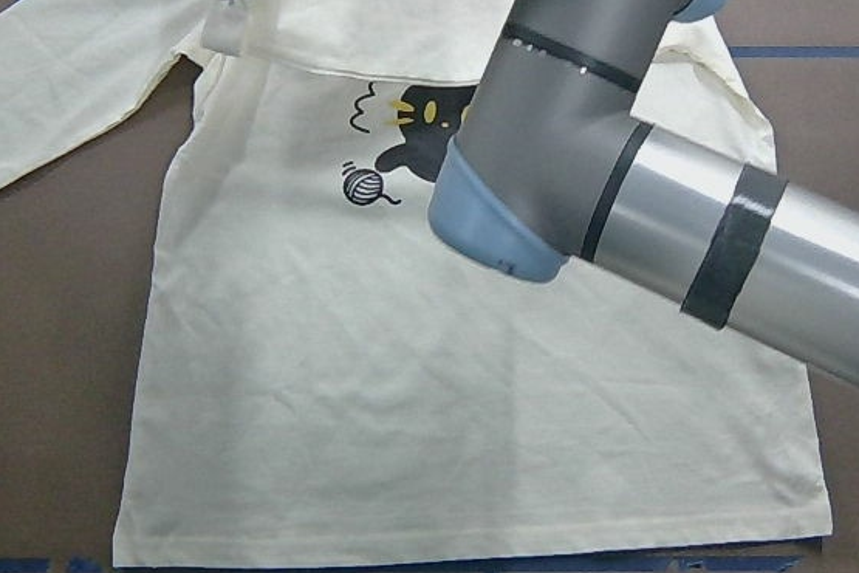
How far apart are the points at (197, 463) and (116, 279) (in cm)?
15.6
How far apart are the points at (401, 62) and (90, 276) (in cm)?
28.8
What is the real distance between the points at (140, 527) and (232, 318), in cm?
15.9
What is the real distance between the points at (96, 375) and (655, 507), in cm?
41.8
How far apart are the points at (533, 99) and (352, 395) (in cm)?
37.1
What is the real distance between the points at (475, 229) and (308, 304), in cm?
34.1
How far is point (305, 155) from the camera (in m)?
0.86
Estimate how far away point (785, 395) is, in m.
0.80
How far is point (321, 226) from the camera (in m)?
0.84
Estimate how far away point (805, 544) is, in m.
0.76
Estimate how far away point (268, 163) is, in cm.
86.0
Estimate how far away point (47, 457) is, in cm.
78.1
